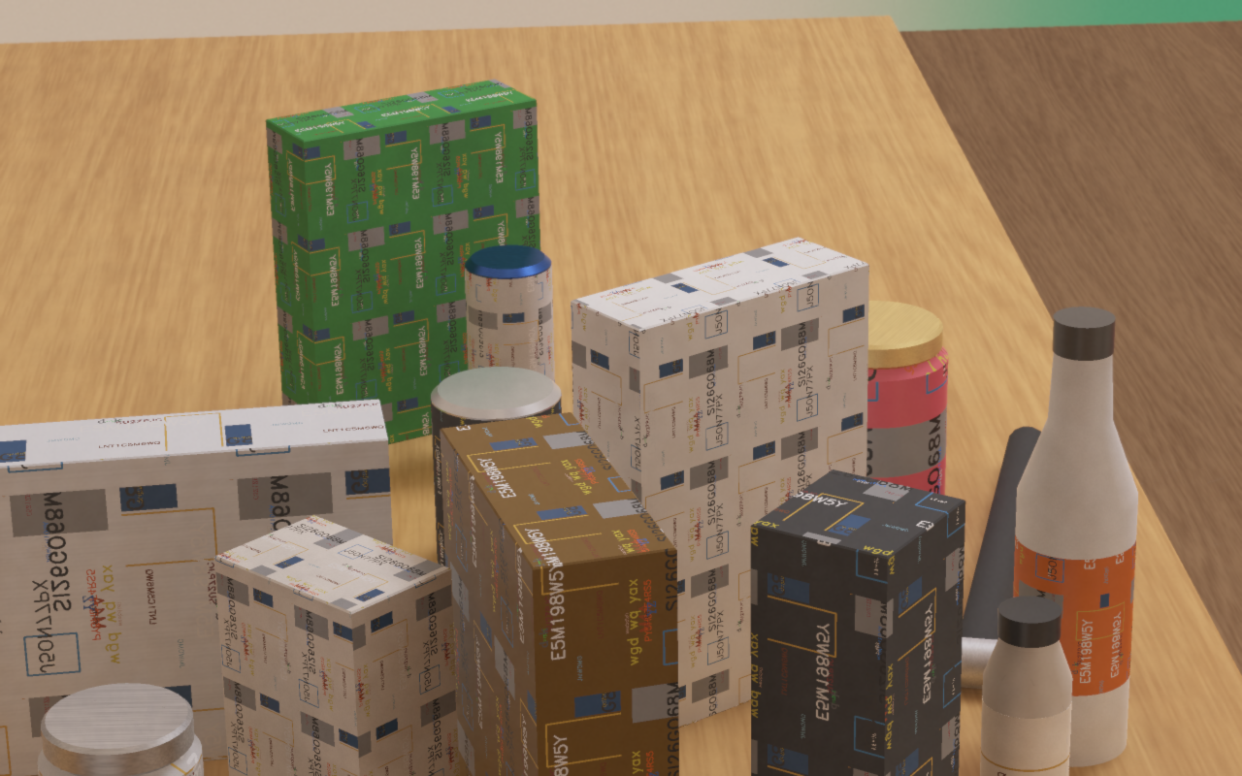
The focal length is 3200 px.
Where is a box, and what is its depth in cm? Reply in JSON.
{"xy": [393, 239], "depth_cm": 197.5}
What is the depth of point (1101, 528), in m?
1.566
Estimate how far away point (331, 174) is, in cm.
193.8
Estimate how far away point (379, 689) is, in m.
1.452
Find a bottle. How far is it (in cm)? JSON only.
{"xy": [1027, 694], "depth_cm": 151.0}
